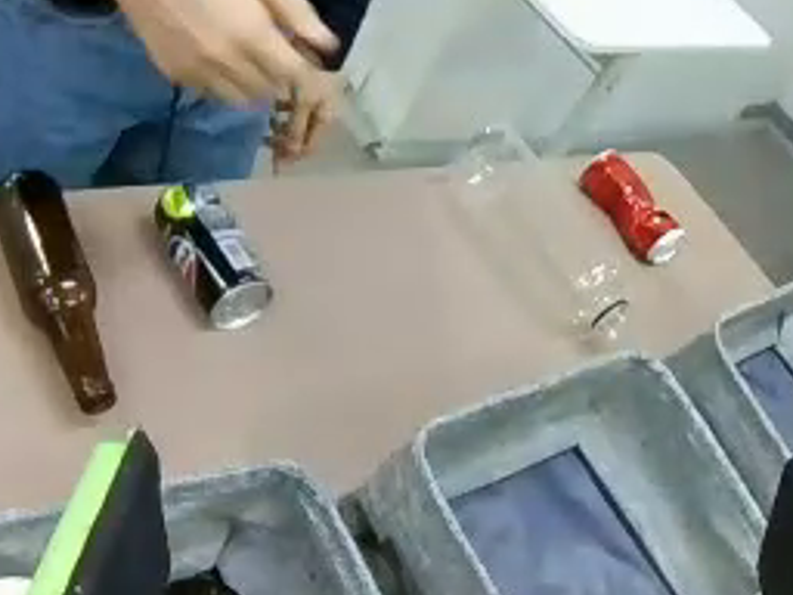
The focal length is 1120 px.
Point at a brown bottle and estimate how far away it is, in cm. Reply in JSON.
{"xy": [32, 218], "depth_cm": 66.7}
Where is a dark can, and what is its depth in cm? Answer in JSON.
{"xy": [202, 240], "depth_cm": 71.1}
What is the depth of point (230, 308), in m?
0.70
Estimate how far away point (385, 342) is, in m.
0.75
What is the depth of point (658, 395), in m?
0.79
